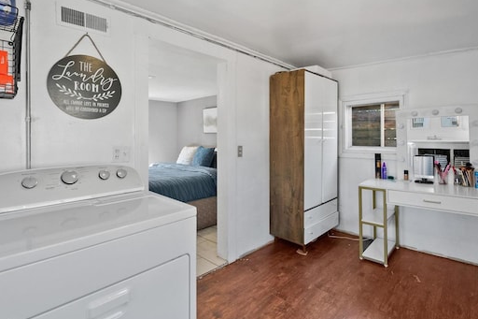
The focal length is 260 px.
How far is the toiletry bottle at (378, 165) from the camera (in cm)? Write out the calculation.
Opposite edges: (378, 153), (378, 178)
Real size ≈ 30.7 cm
Size in pixels = 178 - 153 = 25 px
Depth = focal length * real size / size in pixels = 260 * 30.7 / 25 = 319.3 cm
